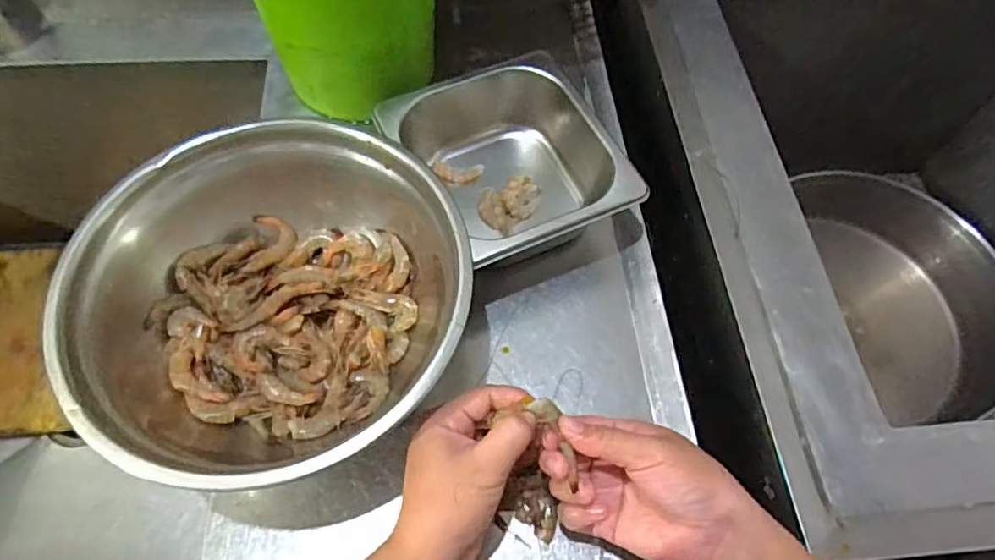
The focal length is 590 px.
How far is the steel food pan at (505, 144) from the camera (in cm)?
48.5
